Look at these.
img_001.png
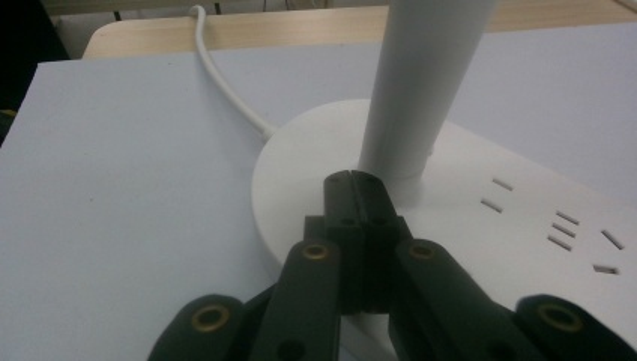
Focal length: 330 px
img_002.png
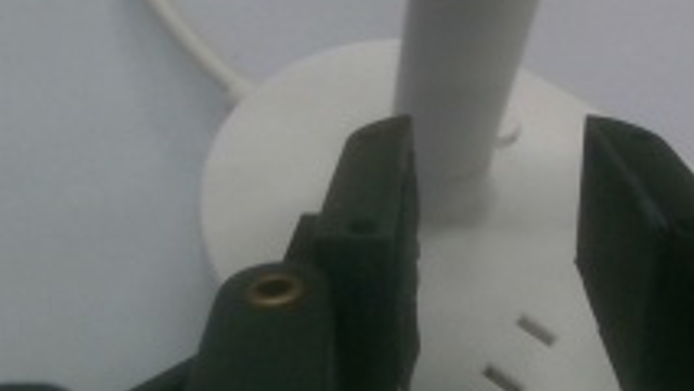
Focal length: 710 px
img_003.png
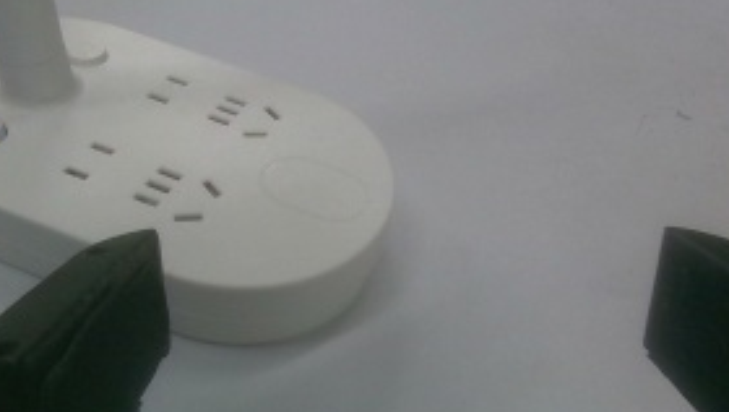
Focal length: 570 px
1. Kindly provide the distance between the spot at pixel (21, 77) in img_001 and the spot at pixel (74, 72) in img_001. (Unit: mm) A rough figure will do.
895 millimetres
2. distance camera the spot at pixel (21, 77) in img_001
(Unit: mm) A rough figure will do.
834 millimetres
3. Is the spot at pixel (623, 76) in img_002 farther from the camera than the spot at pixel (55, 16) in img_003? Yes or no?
yes
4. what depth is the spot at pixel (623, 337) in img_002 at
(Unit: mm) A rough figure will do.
86 millimetres
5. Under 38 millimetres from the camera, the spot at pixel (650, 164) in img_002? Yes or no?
no
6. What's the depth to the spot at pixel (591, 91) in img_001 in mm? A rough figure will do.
216 millimetres
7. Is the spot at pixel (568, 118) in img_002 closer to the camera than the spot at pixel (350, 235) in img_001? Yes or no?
no
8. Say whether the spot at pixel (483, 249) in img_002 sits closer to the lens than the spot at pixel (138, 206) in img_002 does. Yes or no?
yes
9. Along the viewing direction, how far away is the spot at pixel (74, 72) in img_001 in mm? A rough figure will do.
206 millimetres
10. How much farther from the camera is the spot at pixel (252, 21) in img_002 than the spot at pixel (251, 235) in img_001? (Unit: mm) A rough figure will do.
94 millimetres
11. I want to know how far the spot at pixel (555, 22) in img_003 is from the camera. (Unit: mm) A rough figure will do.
364 millimetres
